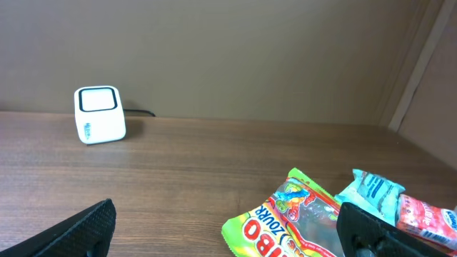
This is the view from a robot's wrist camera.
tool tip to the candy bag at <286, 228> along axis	118mm
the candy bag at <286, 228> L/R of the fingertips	right
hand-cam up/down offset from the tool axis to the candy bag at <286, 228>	down by 140mm
